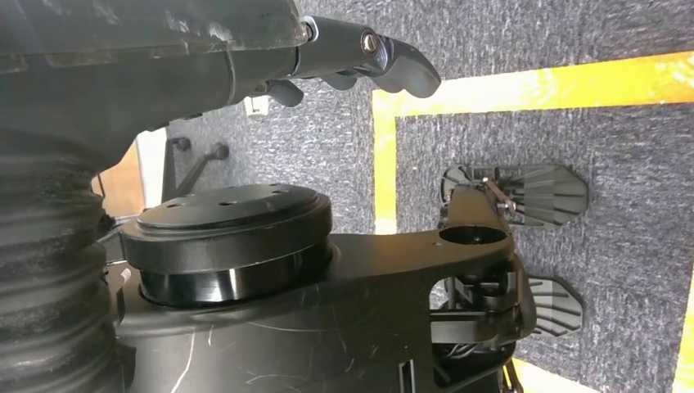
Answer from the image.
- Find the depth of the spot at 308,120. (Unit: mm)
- 973 mm.
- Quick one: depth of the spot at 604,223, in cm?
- 52.0 cm.
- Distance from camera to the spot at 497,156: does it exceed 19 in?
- Yes.
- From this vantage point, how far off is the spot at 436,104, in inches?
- 27.0 in.
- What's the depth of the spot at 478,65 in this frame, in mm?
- 613 mm.
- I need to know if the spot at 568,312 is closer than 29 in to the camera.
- Yes.
